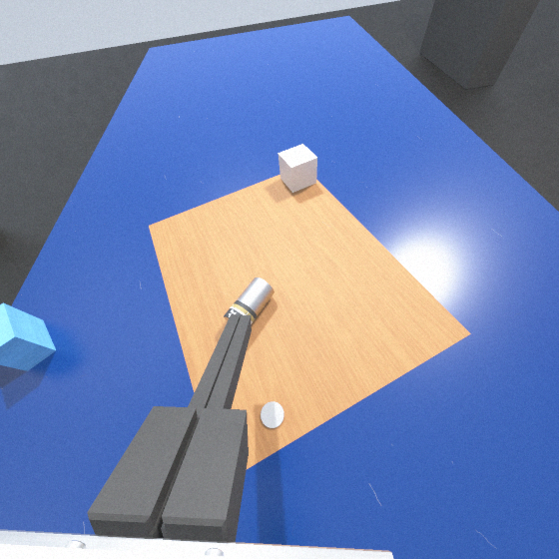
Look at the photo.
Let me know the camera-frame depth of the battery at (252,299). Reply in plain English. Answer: Around 23.2cm.
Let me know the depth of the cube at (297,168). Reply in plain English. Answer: Around 32.0cm.
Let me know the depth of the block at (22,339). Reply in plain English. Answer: Around 22.0cm.
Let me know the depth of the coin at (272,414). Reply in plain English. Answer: Around 20.0cm.
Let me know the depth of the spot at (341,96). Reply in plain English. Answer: Around 49.0cm.
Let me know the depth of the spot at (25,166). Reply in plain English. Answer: Around 178.4cm.
